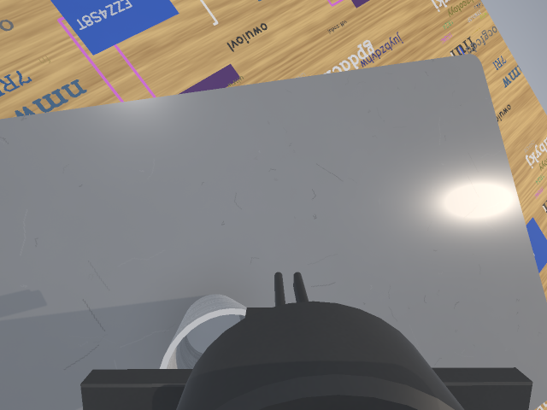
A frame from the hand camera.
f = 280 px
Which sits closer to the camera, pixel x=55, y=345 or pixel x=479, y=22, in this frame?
Pixel x=55, y=345
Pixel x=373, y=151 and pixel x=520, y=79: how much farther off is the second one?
About 6.9 cm
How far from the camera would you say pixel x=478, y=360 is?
About 28.9 cm
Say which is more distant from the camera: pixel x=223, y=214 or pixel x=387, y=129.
Pixel x=387, y=129
